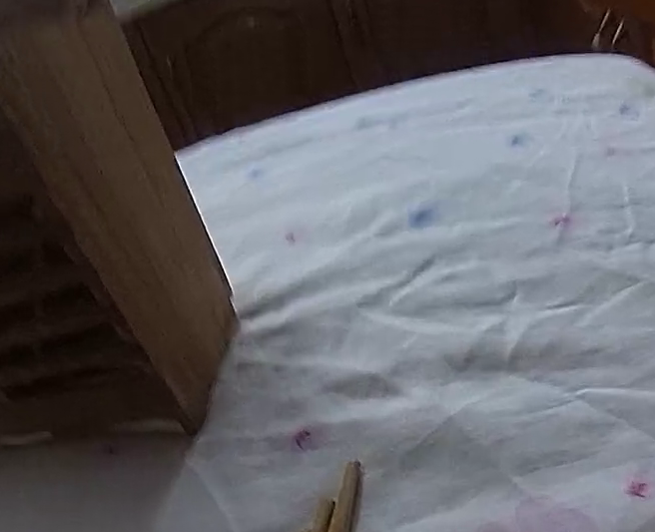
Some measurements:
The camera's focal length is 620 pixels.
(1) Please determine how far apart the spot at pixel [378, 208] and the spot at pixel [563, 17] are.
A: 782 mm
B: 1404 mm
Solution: A
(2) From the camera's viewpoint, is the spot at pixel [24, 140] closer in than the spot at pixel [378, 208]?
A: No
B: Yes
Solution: B
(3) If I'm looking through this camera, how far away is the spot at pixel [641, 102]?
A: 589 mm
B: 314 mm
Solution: B
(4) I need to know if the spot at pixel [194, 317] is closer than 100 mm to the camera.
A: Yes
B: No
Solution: B
